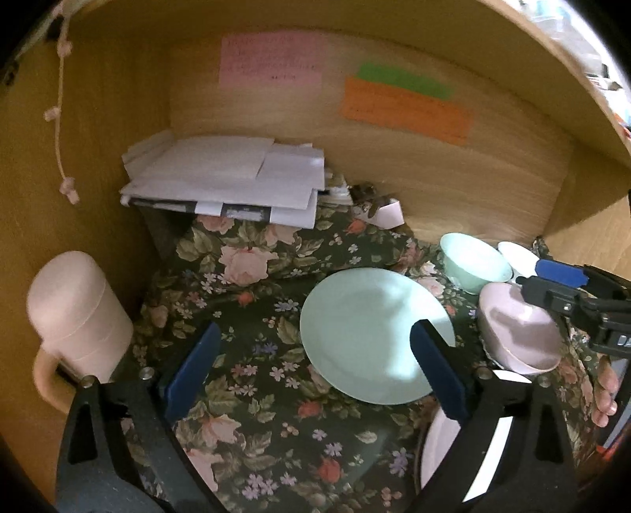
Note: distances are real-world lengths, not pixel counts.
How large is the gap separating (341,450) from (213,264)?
22.3 centimetres

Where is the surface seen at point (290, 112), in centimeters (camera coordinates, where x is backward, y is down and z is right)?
(-29.5, -19.7, -3.5)

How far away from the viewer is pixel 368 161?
1.114 ft

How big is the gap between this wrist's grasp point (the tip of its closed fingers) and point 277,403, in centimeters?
11.9

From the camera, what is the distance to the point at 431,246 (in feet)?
1.226

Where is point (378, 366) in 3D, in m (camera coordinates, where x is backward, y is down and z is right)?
(-0.231, 0.118, 0.066)

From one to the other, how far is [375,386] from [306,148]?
286 millimetres

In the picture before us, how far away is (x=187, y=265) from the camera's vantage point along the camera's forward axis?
0.235 meters

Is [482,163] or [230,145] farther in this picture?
[482,163]

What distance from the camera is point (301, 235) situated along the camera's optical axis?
251 millimetres

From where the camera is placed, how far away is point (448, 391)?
0.067m

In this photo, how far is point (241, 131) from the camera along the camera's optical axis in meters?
0.309

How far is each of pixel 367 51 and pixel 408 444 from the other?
45.0cm

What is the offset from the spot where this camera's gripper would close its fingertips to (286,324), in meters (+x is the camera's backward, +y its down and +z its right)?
(-0.130, 0.043, -0.032)

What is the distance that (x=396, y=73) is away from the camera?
0.825ft

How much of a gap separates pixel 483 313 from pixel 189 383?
282mm

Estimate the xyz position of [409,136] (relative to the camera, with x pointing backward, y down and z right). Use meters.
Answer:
(-0.311, -0.174, 0.139)

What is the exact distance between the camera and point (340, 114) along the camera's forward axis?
11.68 inches

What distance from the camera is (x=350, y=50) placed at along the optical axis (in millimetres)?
235

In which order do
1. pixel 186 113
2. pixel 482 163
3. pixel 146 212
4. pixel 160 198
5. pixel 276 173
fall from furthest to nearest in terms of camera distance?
pixel 482 163 > pixel 186 113 > pixel 146 212 > pixel 276 173 > pixel 160 198

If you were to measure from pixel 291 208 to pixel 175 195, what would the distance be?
0.113 metres

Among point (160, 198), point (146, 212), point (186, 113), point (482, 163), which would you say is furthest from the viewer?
point (482, 163)

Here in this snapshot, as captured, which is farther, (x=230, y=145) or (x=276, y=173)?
(x=230, y=145)

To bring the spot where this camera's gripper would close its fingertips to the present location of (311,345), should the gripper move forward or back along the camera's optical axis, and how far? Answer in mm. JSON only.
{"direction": "forward", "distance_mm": 104}

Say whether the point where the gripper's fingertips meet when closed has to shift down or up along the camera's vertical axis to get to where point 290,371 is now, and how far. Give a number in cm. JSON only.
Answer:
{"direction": "down", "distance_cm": 8.0}

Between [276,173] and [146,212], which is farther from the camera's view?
[146,212]

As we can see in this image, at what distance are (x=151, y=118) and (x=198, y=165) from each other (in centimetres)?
12.7
